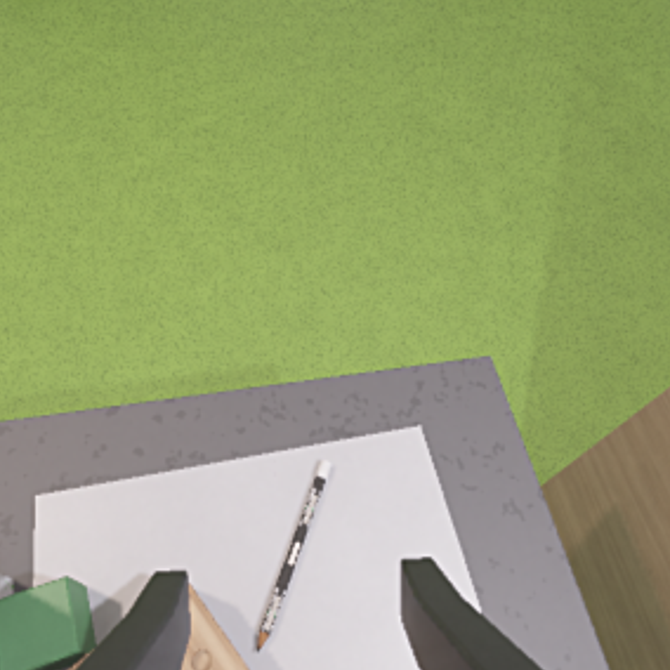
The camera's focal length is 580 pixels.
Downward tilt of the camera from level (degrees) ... 58°
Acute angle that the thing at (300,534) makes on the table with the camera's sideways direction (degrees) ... 71°
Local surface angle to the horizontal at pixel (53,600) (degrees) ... 0°
